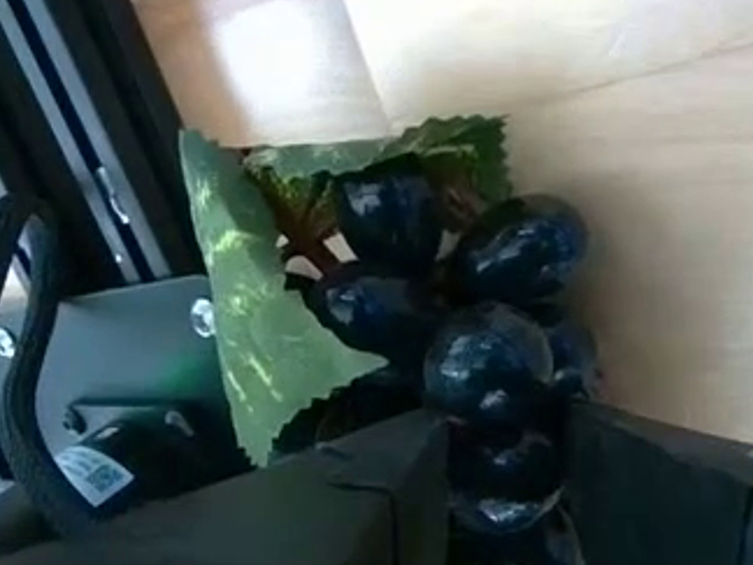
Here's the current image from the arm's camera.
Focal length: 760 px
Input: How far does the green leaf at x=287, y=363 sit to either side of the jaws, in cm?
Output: left by 3.1 centimeters
